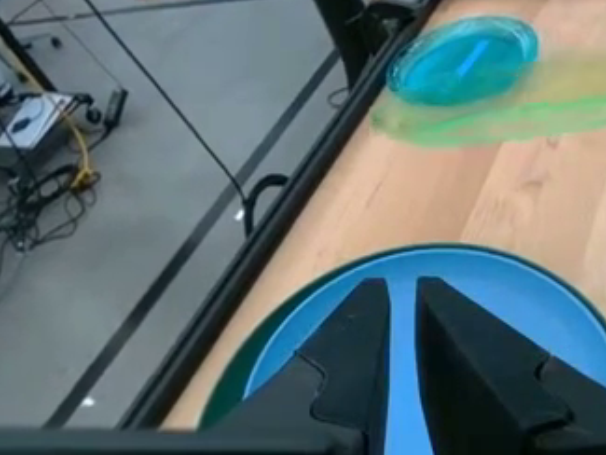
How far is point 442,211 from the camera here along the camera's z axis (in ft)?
1.612

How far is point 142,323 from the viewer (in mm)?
1964

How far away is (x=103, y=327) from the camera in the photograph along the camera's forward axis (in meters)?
2.027

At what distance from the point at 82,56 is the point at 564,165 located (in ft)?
12.814

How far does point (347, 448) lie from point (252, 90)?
110.29 inches

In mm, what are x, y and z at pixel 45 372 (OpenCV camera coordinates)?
(-812, 457, 1983)

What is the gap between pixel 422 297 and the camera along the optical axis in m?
0.098

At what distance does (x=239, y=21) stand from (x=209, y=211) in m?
1.587

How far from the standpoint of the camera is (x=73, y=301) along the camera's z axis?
2.195 m

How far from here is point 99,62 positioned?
3.735 meters

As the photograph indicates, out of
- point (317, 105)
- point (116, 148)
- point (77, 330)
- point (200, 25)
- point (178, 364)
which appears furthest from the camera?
point (200, 25)

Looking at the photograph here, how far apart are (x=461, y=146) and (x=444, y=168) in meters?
0.032

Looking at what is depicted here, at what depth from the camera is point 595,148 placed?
474 millimetres

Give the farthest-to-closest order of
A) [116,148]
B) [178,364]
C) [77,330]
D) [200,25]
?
1. [200,25]
2. [116,148]
3. [77,330]
4. [178,364]

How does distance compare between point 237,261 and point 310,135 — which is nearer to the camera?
point 237,261

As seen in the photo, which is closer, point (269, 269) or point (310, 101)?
point (269, 269)

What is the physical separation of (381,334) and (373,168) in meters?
0.490

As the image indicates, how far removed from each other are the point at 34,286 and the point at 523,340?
2.517 meters

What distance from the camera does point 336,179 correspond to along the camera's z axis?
1.872 ft

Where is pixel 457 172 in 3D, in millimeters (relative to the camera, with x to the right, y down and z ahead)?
(135, -48, 518)

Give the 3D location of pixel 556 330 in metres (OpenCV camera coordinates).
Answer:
(0.137, 0.056, 0.319)

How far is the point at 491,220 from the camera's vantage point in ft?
1.520

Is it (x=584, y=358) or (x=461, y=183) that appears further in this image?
(x=461, y=183)
